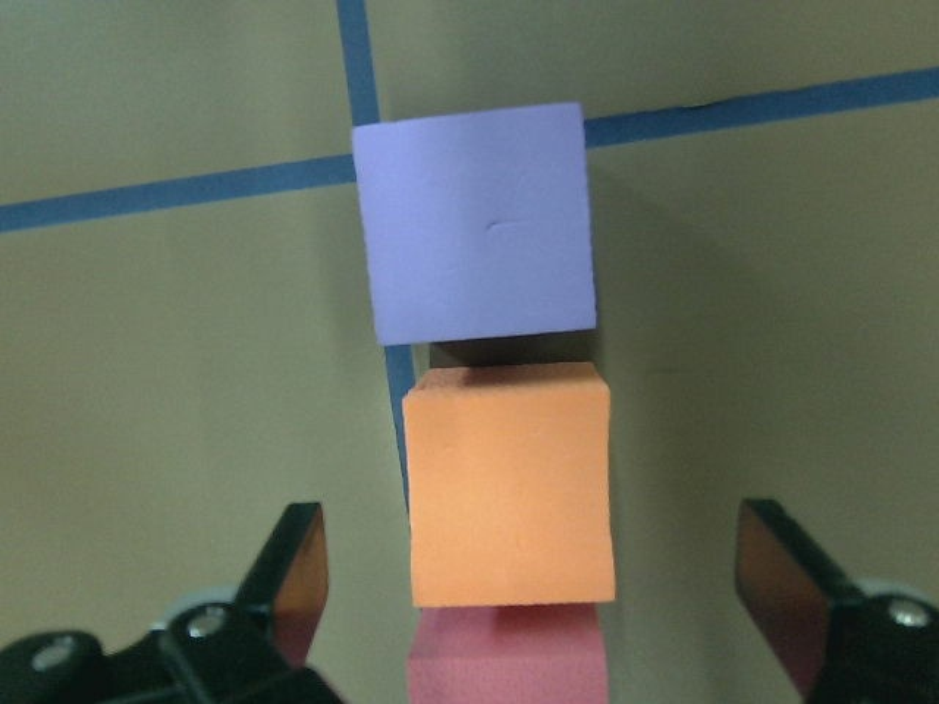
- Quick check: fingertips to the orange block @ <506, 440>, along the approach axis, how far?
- Looks like 3 centimetres.
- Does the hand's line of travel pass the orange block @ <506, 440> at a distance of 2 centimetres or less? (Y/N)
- Y
